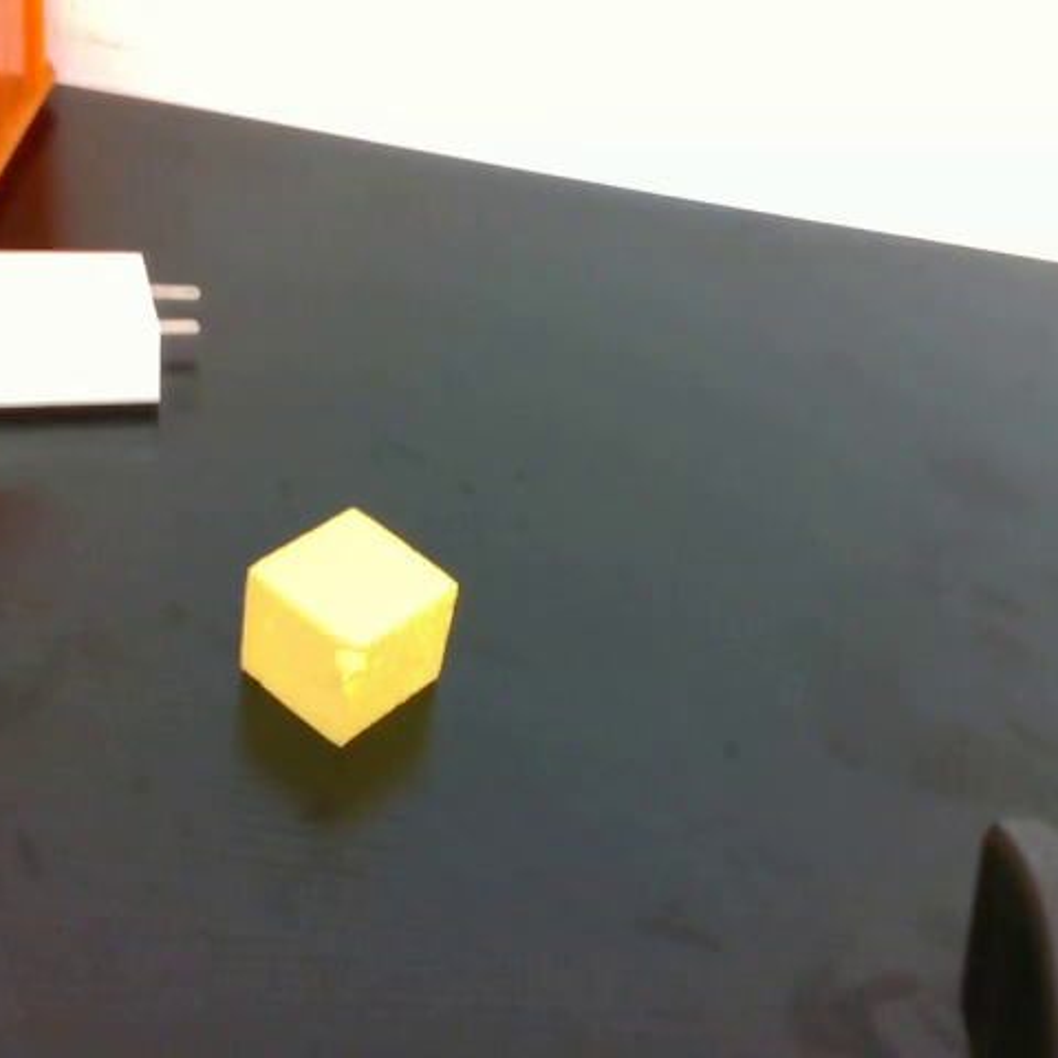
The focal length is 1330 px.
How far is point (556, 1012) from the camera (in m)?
0.292
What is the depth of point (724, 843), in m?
0.336
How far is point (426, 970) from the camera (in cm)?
29.1
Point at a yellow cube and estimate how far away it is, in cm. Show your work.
Position in the image: (349, 622)
Endpoints: (281, 702), (406, 545)
Apparent span = sqrt((406 - 281)**2 + (702 - 545)**2) = 201 px
Actual span ~ 5.0 cm
Depth = focal length * actual span / apparent span = 1330 * 5.0 / 201 = 33.1 cm
